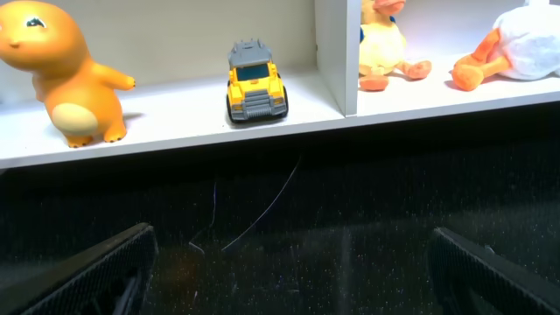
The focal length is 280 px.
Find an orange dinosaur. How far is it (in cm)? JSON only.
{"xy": [44, 46], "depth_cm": 24.3}
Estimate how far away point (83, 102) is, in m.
0.277
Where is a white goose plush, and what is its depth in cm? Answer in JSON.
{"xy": [516, 53], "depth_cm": 28.5}
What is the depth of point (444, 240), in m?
0.082
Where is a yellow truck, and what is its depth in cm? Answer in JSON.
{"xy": [257, 95], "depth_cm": 27.8}
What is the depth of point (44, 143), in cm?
32.3
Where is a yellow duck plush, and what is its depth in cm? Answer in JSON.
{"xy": [383, 42], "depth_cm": 32.4}
